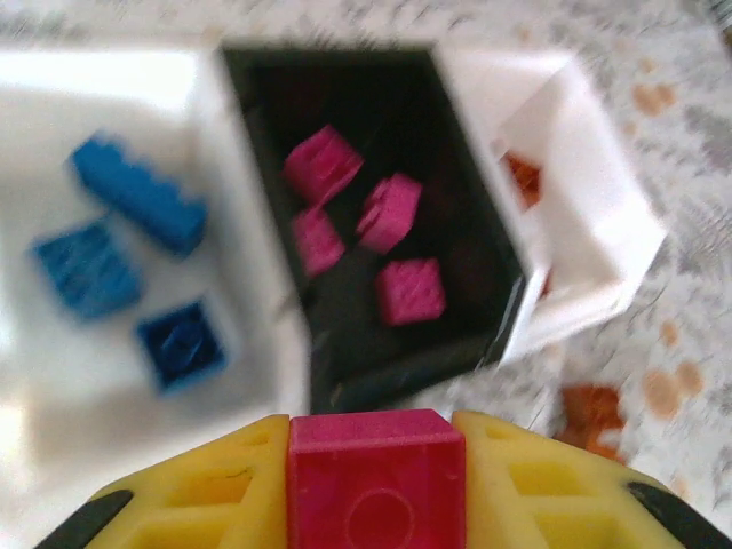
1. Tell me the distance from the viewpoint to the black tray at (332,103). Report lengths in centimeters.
Approximately 25.1 centimeters.
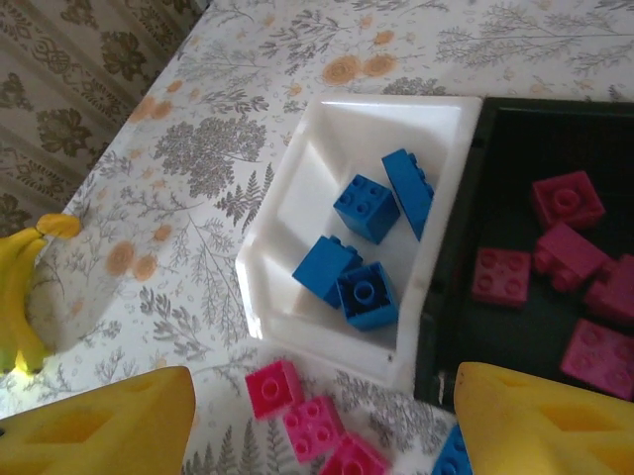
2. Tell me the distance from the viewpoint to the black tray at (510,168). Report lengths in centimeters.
Approximately 26.8 centimeters.
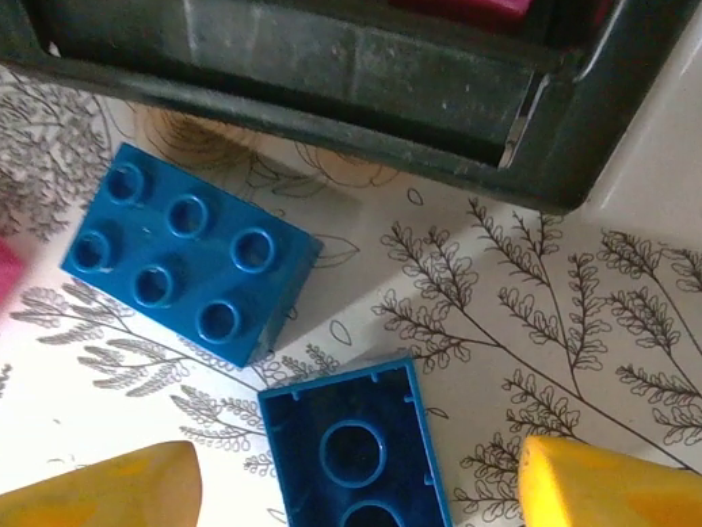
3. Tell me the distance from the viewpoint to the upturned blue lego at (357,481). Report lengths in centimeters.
Approximately 10.2 centimeters.
